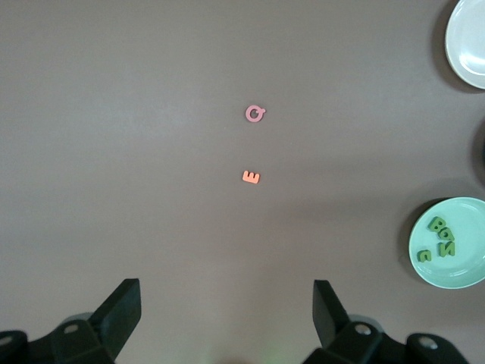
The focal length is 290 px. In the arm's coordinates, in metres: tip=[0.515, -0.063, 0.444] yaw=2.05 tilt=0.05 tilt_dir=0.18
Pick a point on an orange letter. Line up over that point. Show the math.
Orange letter: at (251, 177)
Going straight down, the gripper lands at: (243, 185)
Error right in the image ≈ 0.019 m
Error up in the image ≈ 0.018 m
Image right, in the arm's axes = (cos(yaw), sin(yaw)) = (cos(2.05), sin(2.05)) = (-0.461, 0.887)
Image up, in the arm's axes = (-sin(yaw), cos(yaw)) = (-0.887, -0.461)
Move = error right × image right + error up × image up = 0.019 × (-0.461, 0.887) + 0.018 × (-0.887, -0.461) = (-0.025, 0.009) m
Target = tip + move = (0.515, -0.063) + (-0.025, 0.009) = (0.490, -0.054) m
Length of the move = √((-0.025)² + 0.009²) = 0.027 m
Lined up before the move (within 0.02 m)? 0.027 ≥ 0.02, so no
